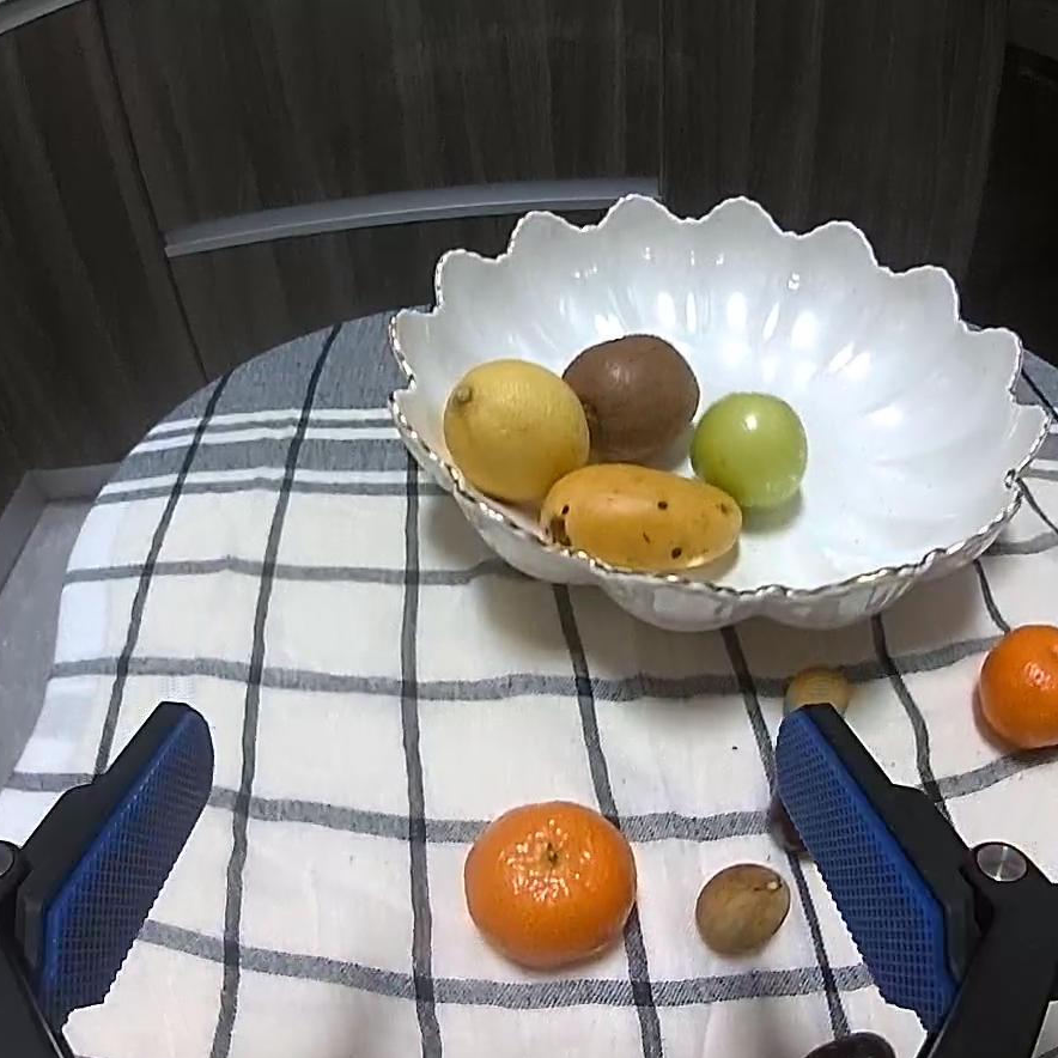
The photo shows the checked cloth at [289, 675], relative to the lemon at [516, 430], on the left.
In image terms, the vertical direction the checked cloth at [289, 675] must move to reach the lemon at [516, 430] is up.
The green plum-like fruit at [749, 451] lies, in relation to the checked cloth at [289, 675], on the right side of it in the image.
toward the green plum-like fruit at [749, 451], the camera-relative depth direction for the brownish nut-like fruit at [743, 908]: farther
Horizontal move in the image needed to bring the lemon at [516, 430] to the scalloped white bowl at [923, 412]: right.
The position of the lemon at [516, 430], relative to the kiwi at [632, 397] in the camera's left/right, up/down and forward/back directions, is 0.048m to the left, 0.017m down and 0.030m back.
